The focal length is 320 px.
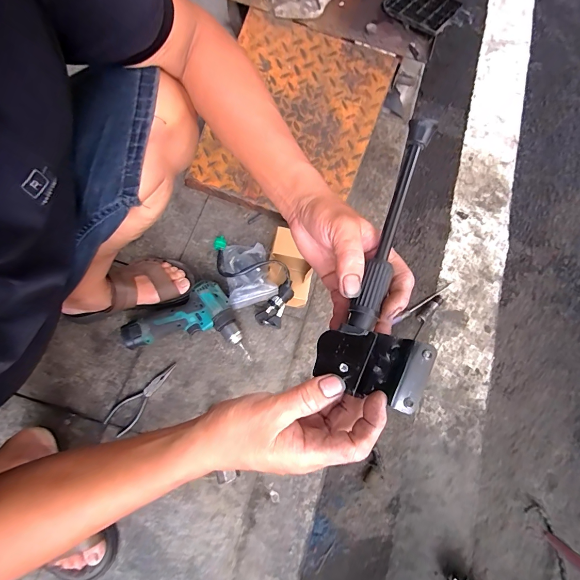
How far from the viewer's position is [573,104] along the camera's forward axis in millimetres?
980

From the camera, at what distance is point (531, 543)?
63.3 centimetres

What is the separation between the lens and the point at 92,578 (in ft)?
1.69

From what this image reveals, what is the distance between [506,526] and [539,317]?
0.46m

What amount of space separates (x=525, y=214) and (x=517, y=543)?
2.466 feet

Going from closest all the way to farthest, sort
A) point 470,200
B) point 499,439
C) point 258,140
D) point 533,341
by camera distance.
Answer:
point 258,140, point 499,439, point 533,341, point 470,200

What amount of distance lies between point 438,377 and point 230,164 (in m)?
0.67

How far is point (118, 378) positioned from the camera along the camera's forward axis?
63.0 centimetres

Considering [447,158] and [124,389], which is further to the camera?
[447,158]

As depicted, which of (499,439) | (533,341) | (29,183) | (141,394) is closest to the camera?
(29,183)

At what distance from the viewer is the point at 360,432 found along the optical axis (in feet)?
0.79

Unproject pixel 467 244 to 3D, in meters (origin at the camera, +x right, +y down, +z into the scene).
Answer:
(0.452, -0.116, 0.823)

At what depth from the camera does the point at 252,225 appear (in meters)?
0.75

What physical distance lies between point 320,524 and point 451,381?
1.318 ft

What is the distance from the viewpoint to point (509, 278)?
0.80 metres

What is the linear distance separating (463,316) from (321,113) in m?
0.57

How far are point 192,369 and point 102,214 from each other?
36.8 centimetres

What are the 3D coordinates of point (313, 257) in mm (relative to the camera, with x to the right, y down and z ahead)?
(25, -34, 334)

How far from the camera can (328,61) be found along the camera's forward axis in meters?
0.74

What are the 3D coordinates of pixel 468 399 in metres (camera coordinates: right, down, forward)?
(0.392, 0.240, 0.710)

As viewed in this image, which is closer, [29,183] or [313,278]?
[29,183]

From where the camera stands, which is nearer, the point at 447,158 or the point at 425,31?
the point at 425,31

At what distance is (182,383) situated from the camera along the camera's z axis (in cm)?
64.3
